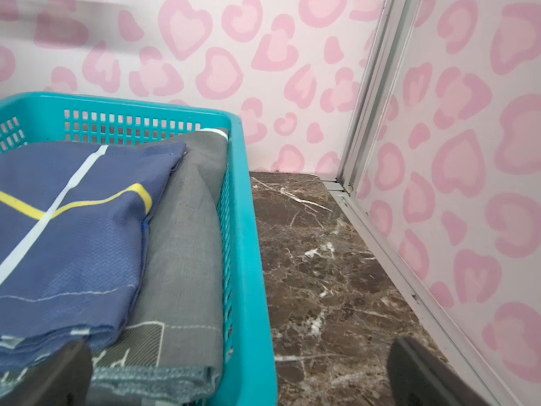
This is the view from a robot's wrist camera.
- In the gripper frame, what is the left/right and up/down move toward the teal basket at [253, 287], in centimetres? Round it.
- In the end effector's frame, pointing the fingers straight at the teal basket at [253, 287] calls for a shift of 1 centimetre to the right and 3 centimetres down.
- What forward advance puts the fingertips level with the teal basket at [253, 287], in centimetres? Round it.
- It's 6 centimetres.
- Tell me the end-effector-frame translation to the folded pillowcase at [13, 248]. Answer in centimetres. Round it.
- It's 14 centimetres to the left, 3 centimetres down and 9 centimetres forward.
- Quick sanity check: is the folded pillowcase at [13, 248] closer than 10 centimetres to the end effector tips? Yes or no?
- No
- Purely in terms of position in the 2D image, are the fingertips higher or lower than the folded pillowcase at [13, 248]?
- In the 2D image, the fingertips appear lower than the folded pillowcase at [13, 248].
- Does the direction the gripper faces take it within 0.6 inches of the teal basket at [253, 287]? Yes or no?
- No
